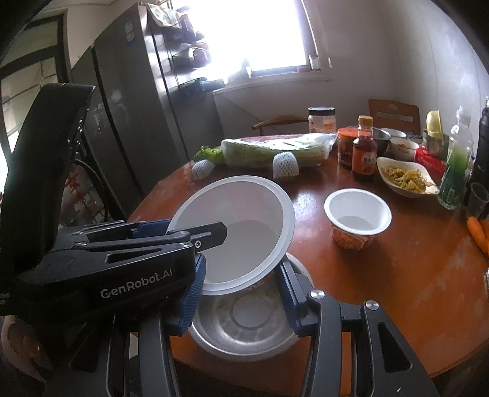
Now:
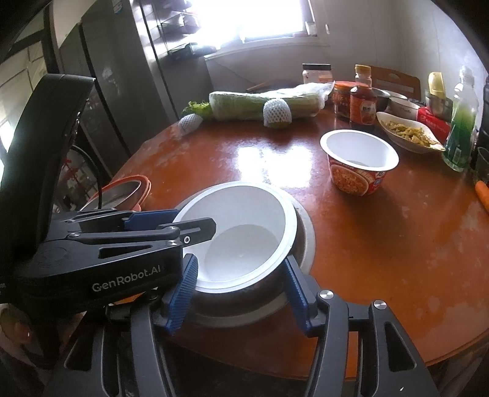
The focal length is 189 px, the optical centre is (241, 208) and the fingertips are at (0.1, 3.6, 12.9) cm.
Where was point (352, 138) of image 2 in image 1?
[352, 198]
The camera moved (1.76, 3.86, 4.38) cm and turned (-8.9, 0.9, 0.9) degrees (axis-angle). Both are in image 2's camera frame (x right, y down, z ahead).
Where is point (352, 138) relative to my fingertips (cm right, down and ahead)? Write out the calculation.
Match in image 1: (352, 198)
Lens distortion: too large to triangulate
Estimated depth: about 23.1 cm
Right of the camera: about 16.4 cm
Down from the camera: about -10.3 cm
From the fingertips = (right, down, depth) - fingertips = (16.4, -10.3, 23.1) - (0.1, 3.6, 12.9) = (16.3, -13.9, 10.2) cm
Between the fingers? no
